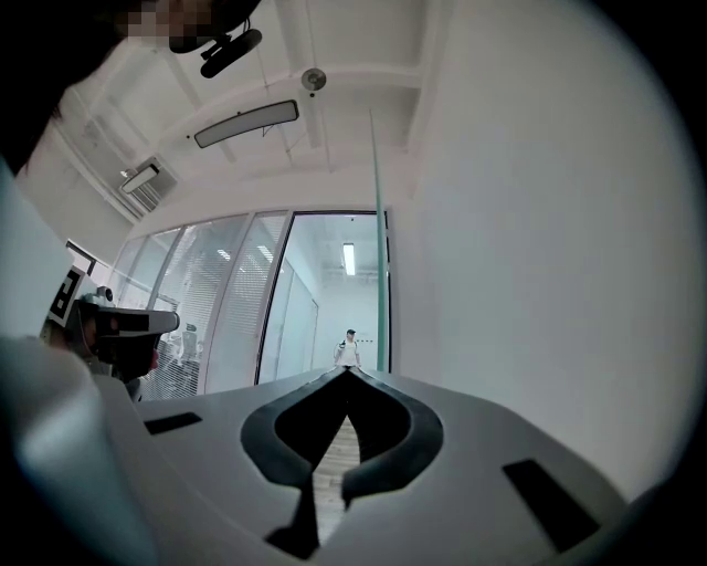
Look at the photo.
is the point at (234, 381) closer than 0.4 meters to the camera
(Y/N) N
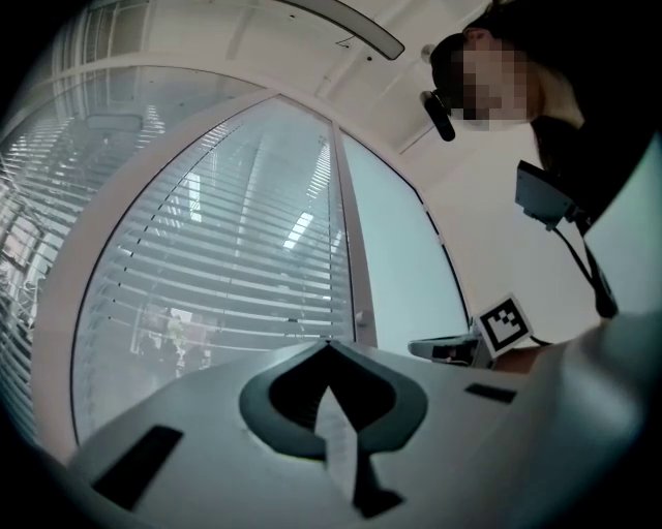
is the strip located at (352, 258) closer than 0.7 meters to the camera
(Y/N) Y
